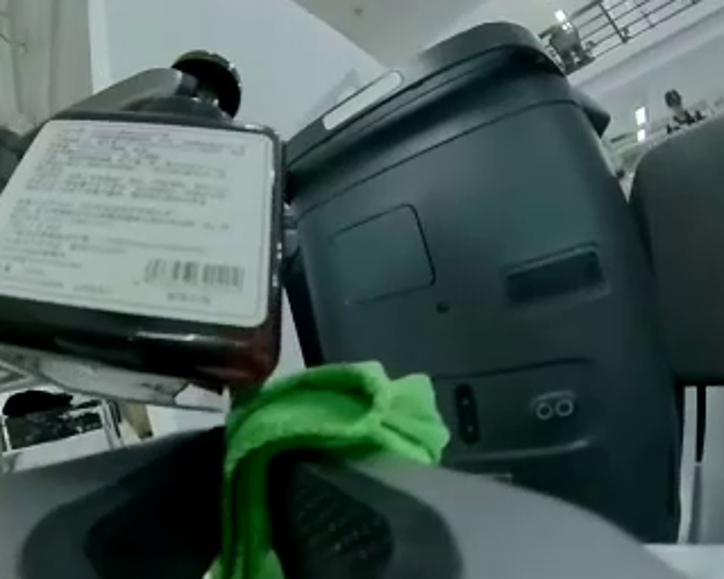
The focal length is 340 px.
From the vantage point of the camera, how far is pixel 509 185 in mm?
439

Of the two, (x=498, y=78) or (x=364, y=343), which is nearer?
(x=498, y=78)

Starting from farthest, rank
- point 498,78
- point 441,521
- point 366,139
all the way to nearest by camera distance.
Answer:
1. point 366,139
2. point 498,78
3. point 441,521

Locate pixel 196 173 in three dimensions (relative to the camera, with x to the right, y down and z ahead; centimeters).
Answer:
(-3.5, -2.6, 6.7)

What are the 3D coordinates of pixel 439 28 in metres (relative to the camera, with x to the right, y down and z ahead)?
(1.465, -4.050, 4.792)

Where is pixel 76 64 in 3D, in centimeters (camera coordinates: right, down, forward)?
(-149.4, -127.3, 122.2)

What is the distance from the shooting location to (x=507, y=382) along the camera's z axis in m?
0.462

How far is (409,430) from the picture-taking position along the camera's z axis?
0.336ft

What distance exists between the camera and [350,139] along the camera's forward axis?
19.82 inches

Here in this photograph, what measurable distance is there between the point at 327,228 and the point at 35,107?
2548mm

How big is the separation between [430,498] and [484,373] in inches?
17.33

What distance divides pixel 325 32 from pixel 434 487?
3254mm

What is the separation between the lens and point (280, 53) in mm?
1986

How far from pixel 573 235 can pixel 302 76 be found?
7.384ft

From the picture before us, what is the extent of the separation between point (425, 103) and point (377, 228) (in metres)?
0.191

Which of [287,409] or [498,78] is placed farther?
[498,78]

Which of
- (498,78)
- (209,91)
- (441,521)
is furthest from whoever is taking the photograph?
(498,78)

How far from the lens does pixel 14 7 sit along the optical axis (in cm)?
79.2

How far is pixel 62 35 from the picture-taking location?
3.617 ft

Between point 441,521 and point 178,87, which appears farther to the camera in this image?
point 178,87

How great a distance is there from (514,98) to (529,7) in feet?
18.699

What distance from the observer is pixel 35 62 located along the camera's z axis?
115.4 centimetres

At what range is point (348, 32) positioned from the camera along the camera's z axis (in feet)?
14.829
